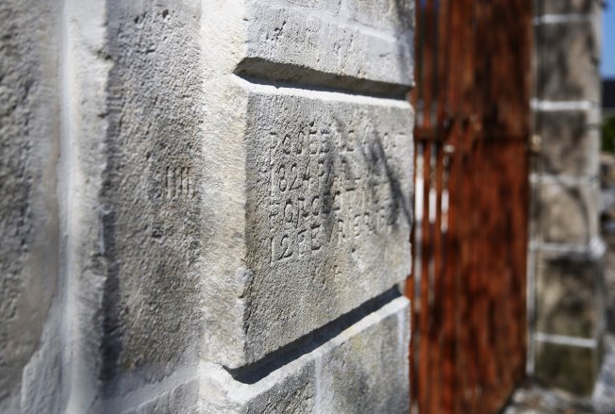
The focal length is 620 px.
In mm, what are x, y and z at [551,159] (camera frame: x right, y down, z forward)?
(1668, -323, 4202)

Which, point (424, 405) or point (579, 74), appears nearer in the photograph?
point (424, 405)

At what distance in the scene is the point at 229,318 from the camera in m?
1.05

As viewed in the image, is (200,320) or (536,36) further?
(536,36)

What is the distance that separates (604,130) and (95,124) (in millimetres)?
31774

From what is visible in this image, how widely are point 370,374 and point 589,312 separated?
3.23 metres

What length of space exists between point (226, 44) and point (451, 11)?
5.92ft

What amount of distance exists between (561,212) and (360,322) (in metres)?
3.14

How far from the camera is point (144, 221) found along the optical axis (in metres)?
0.93

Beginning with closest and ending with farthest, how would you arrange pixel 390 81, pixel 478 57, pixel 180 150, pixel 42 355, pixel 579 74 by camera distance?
1. pixel 42 355
2. pixel 180 150
3. pixel 390 81
4. pixel 478 57
5. pixel 579 74

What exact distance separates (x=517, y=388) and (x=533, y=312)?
20.8 inches

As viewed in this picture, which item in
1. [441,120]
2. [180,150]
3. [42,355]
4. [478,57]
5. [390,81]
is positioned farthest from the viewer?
[478,57]

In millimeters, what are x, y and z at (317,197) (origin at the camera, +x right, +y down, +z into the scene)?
(20, -19, 1233)

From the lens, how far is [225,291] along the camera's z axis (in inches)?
41.2

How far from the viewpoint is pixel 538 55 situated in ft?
13.9

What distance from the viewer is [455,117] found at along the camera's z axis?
104 inches

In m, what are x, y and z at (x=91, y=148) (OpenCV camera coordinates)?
(-0.30, -0.08, 0.85)

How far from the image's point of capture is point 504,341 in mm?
3729

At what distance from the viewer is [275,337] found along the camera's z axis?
44.1 inches

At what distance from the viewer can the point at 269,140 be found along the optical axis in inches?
42.5

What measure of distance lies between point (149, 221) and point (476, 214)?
2.31 metres

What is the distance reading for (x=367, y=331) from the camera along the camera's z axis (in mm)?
1455

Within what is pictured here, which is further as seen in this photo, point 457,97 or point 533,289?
point 533,289
